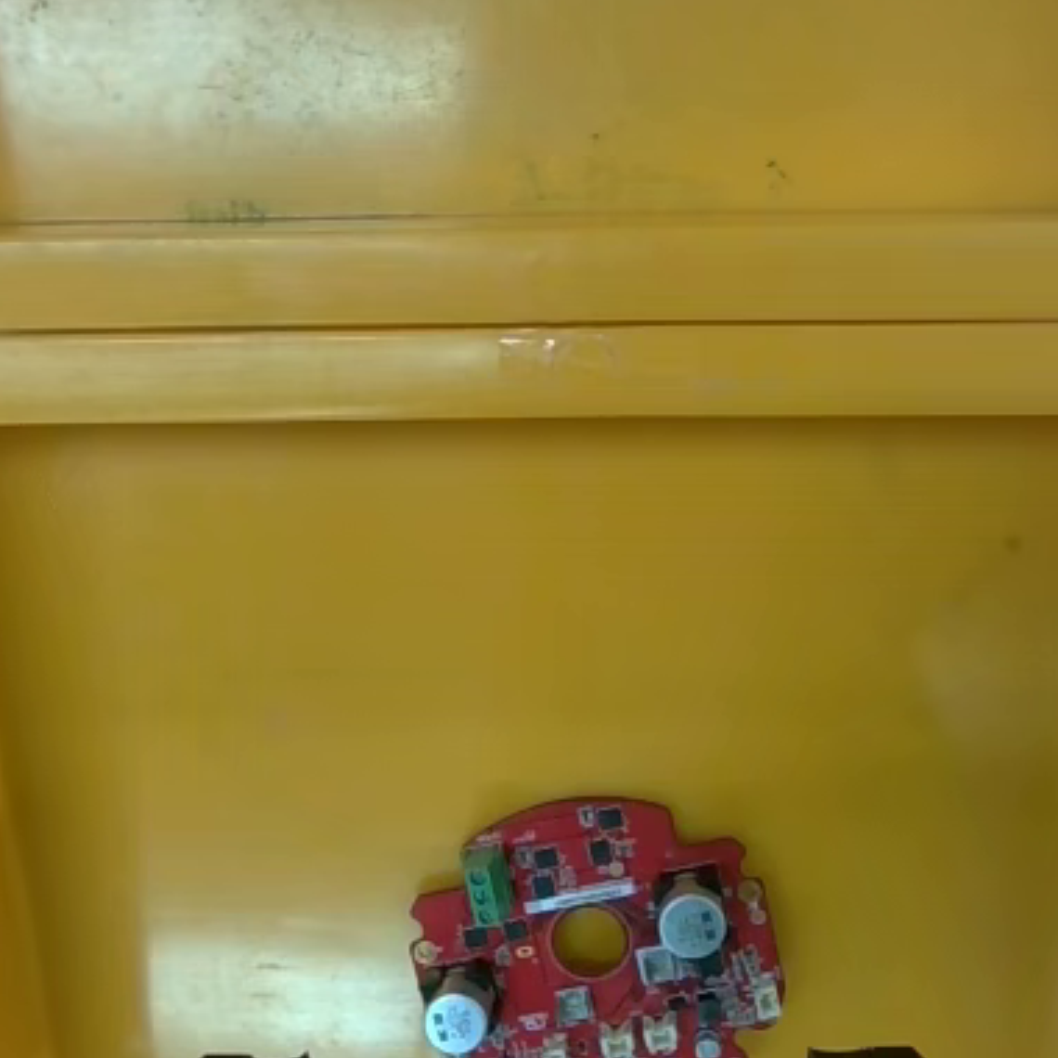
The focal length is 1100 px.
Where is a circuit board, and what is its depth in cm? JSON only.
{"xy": [508, 970], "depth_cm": 27.8}
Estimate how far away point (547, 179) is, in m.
0.235
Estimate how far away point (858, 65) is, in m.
0.227
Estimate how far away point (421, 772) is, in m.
0.273
